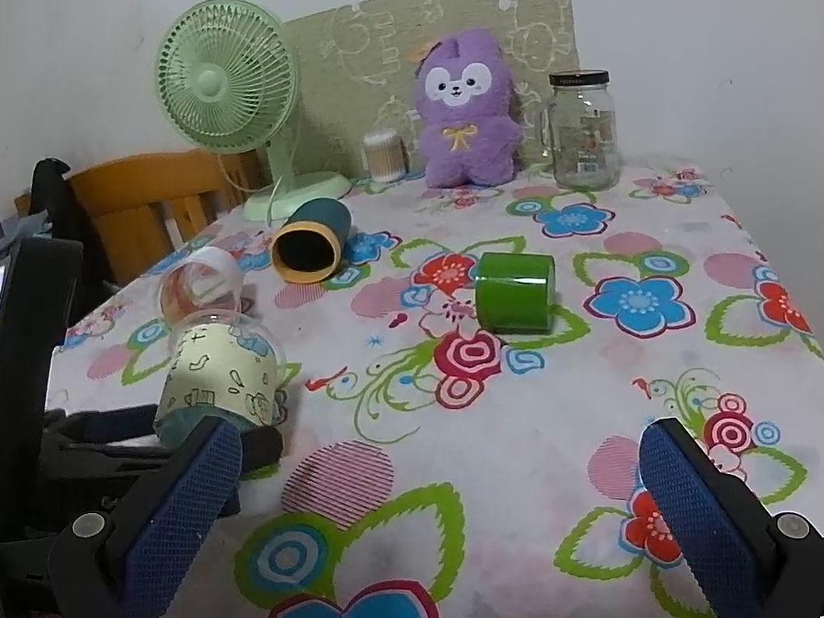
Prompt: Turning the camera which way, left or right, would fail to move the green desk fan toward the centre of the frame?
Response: Right.

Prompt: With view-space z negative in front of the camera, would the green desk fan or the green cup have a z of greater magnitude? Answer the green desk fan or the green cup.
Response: The green desk fan.

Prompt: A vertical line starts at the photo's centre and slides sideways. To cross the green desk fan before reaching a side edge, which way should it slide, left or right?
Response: Left.

